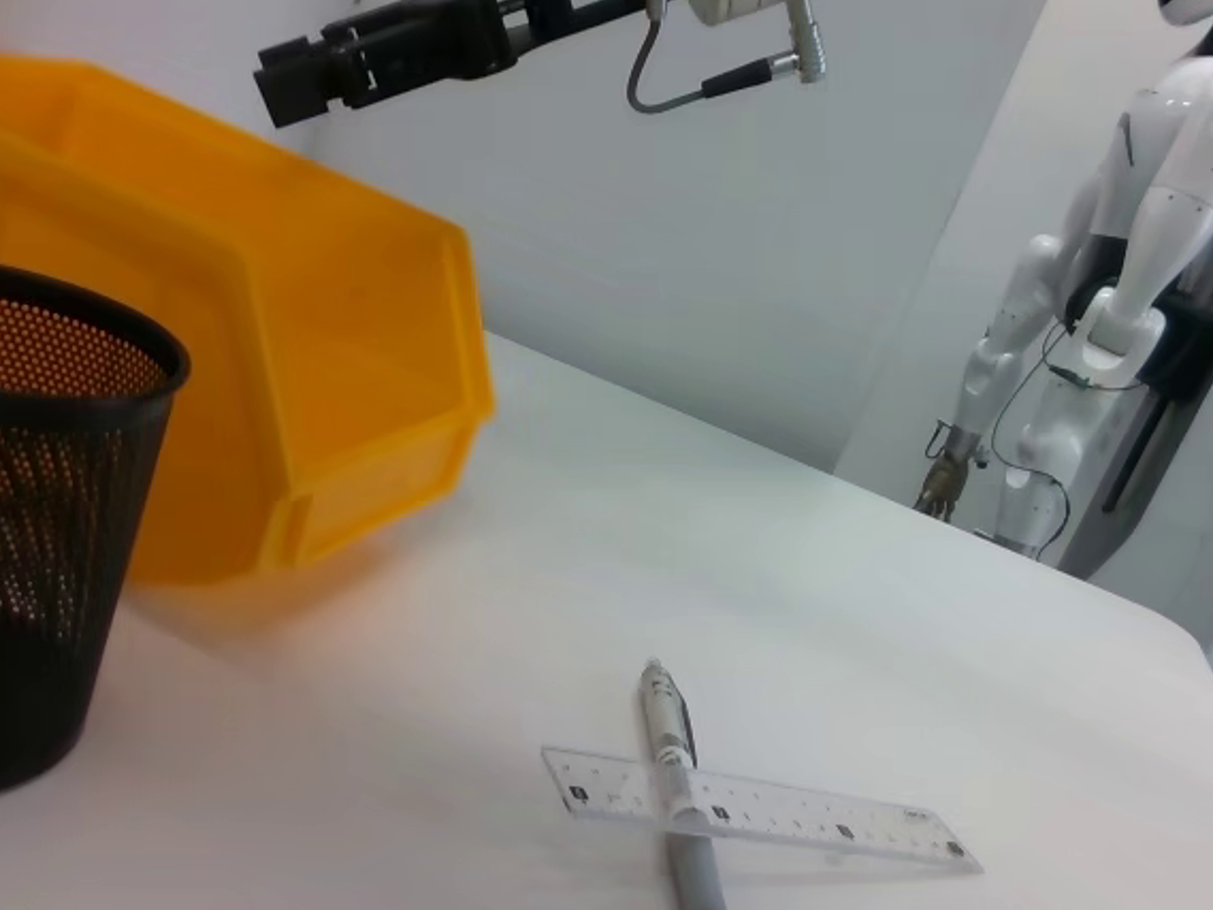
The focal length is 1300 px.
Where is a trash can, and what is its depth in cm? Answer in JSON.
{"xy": [11, 687], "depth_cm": 29.8}
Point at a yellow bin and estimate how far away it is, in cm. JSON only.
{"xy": [318, 301], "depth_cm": 50.1}
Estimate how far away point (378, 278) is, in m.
0.492
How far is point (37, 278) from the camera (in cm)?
33.5
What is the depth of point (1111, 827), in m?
0.490
